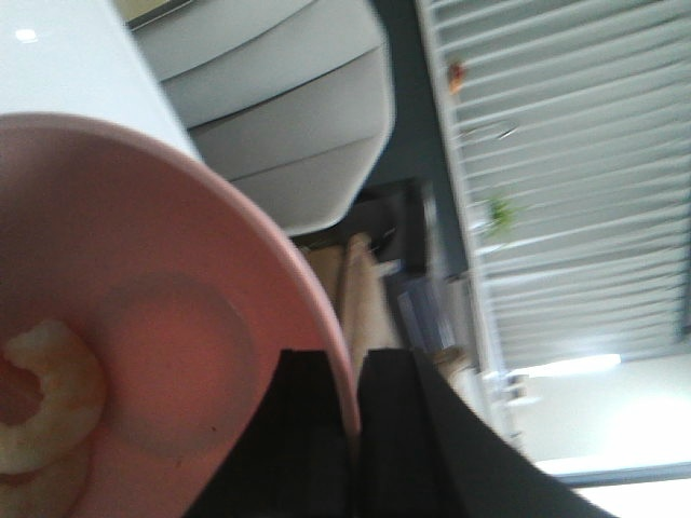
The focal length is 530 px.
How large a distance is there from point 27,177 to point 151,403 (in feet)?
0.25

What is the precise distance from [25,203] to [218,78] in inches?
34.54

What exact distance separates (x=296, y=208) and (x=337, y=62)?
11.26 inches

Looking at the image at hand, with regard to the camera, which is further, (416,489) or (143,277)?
(143,277)

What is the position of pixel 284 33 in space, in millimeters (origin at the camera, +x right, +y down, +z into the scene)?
(-100, -366, 920)

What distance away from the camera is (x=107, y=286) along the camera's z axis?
156 mm

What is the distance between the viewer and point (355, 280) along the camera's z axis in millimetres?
1532

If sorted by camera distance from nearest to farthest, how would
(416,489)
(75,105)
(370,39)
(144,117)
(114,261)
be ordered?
(416,489), (114,261), (75,105), (144,117), (370,39)

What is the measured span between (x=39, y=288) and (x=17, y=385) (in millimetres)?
28

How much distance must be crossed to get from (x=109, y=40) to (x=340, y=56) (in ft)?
1.91

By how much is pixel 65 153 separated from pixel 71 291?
0.173ft

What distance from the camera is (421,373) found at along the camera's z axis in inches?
3.83

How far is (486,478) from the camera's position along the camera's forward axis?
0.229 feet

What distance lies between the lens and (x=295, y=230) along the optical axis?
1.04m

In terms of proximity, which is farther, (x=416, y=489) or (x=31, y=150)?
(x=31, y=150)

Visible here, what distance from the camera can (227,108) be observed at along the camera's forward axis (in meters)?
1.00

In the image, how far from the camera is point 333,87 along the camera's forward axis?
1014 mm

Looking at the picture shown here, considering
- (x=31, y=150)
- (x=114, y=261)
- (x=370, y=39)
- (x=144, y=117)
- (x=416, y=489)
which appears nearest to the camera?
(x=416, y=489)

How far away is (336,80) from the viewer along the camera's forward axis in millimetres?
1010

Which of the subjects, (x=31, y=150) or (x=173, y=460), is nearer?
(x=31, y=150)

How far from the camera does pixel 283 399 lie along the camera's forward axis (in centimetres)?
9.1

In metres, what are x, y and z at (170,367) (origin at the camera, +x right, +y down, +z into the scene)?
(-0.051, 0.036, 0.159)

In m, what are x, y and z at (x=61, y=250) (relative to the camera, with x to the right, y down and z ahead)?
(-0.077, 0.001, 0.147)
